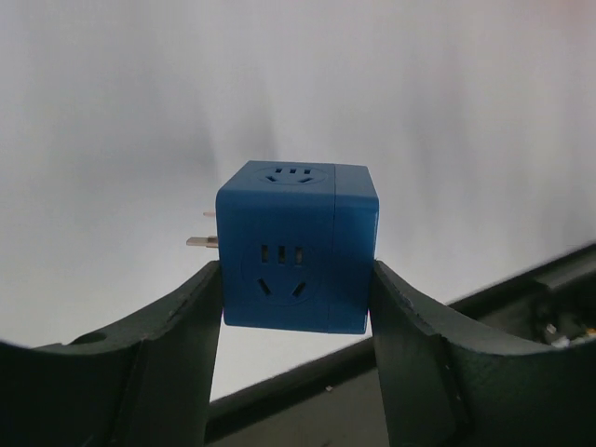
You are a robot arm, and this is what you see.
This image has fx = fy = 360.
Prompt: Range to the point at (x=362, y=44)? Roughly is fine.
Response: 29 centimeters

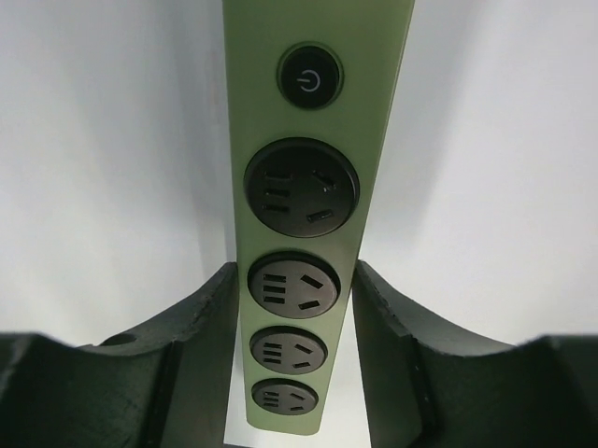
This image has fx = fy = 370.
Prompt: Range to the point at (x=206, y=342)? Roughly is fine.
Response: 9 centimeters

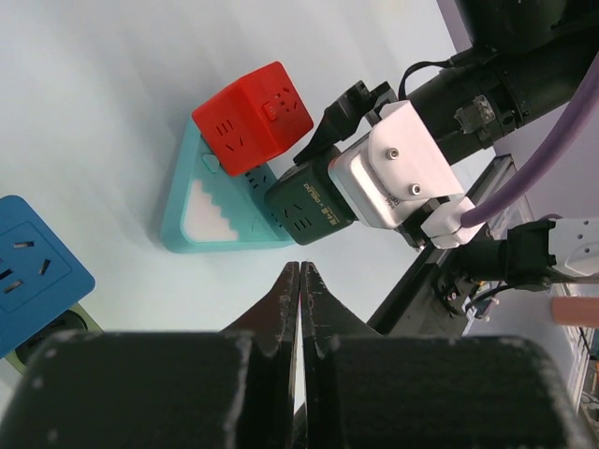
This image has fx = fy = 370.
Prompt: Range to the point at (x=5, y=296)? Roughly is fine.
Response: 16 centimeters

